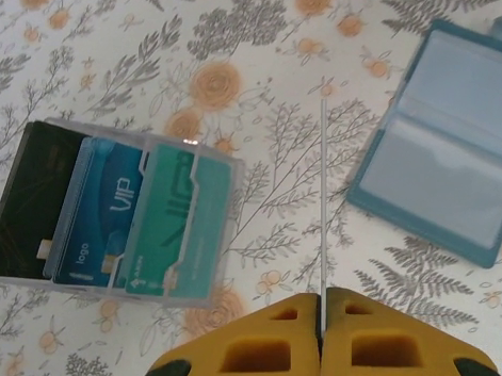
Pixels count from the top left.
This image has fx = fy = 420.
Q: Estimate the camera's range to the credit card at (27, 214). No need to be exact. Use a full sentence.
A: In camera coordinates, the credit card at (27, 214) has a depth of 25 centimetres.
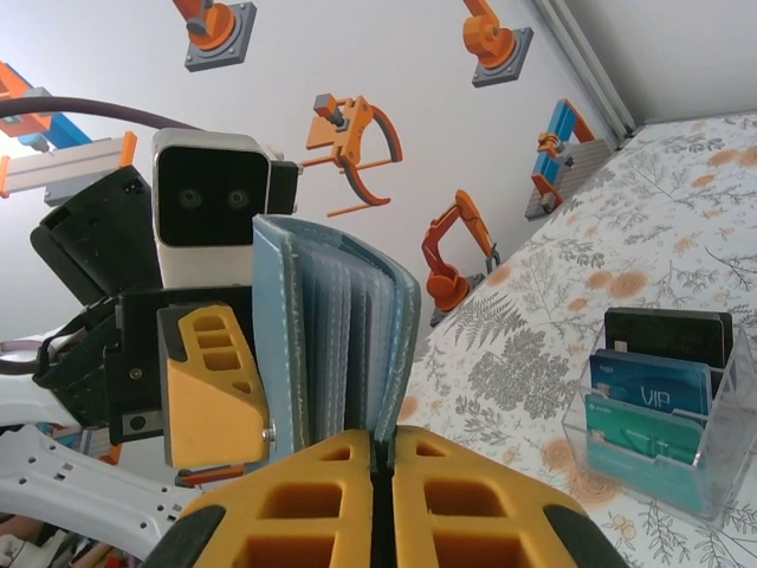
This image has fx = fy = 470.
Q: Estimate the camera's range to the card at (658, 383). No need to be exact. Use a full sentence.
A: In camera coordinates, the card at (658, 383) has a depth of 33 centimetres.
